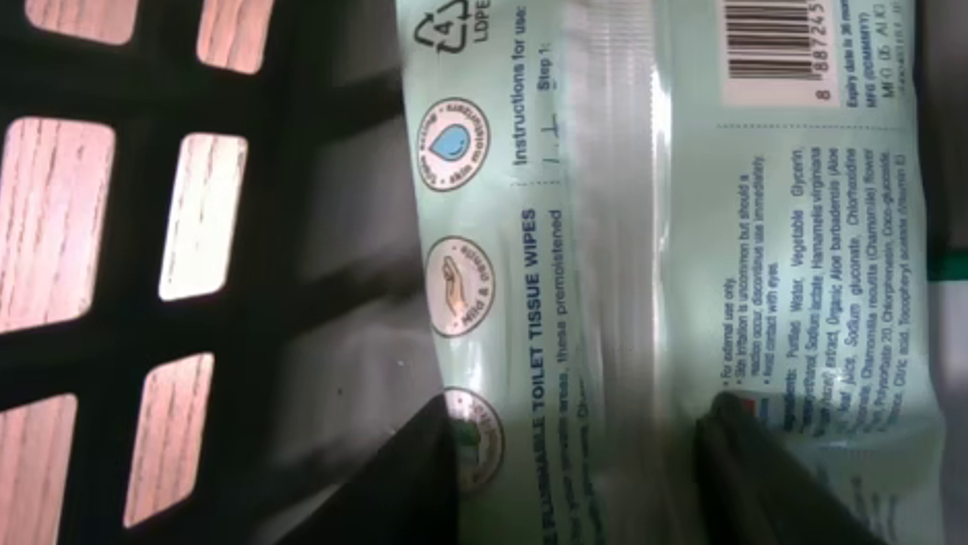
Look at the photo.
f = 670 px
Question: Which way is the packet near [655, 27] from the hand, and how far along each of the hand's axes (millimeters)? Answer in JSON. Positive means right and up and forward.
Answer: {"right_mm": 11, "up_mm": 52, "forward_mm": 22}

